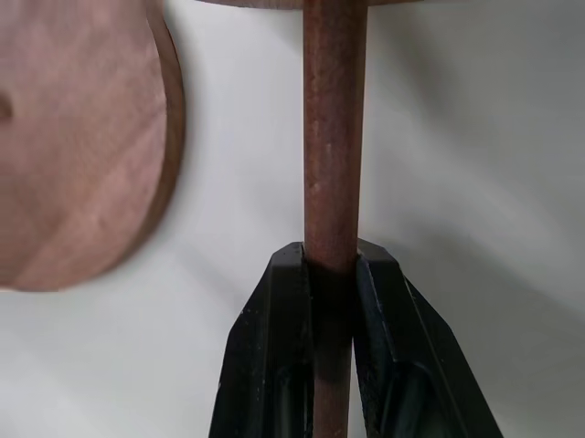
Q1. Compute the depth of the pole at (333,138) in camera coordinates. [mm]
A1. 72 millimetres

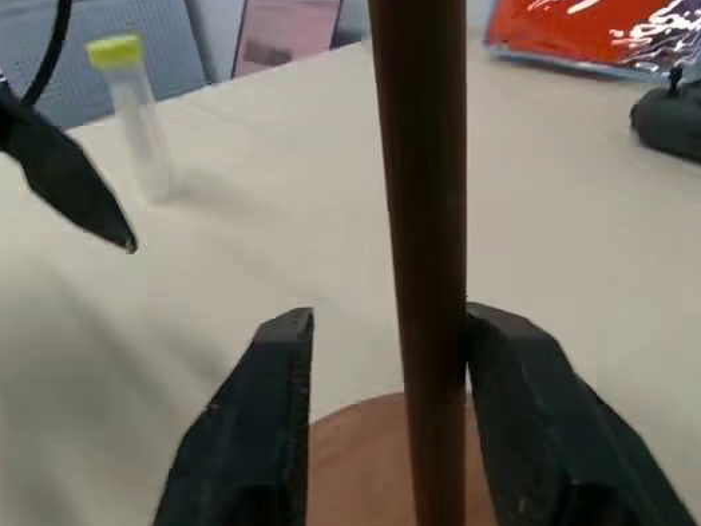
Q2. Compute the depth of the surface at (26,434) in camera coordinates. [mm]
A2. 219 millimetres

